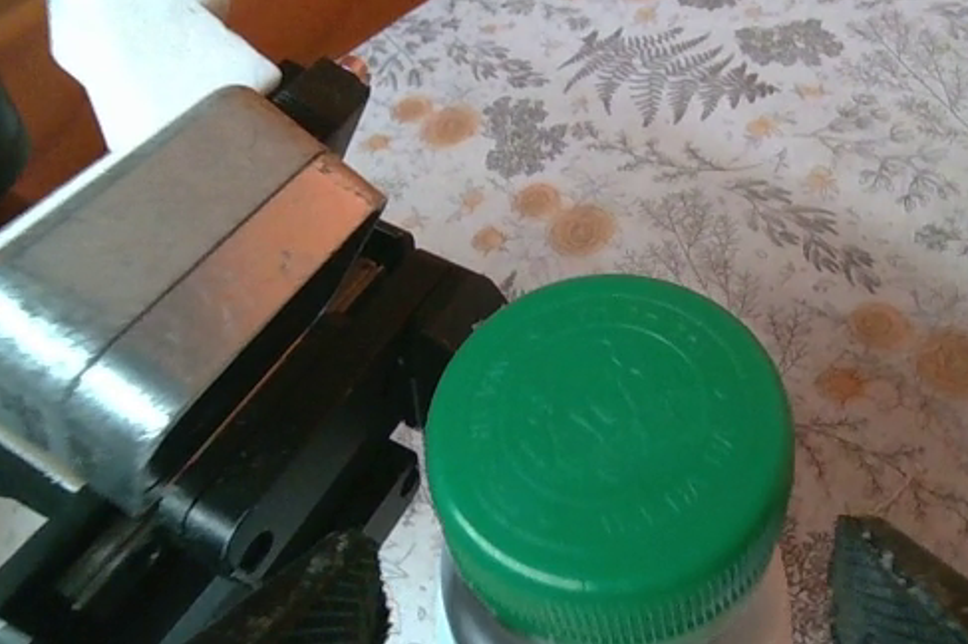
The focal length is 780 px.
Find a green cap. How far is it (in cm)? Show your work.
Pixel: (609, 432)
Edge pixels: (426, 463), (792, 463)
Size in the image = 792 − 426 = 366 px
Actual size ≈ 3.7 cm
Depth = focal length × actual size / size in the image = 780 × 3.7 / 366 = 7.9 cm
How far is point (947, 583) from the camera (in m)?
0.07
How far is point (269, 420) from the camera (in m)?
0.13
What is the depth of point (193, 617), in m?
0.12
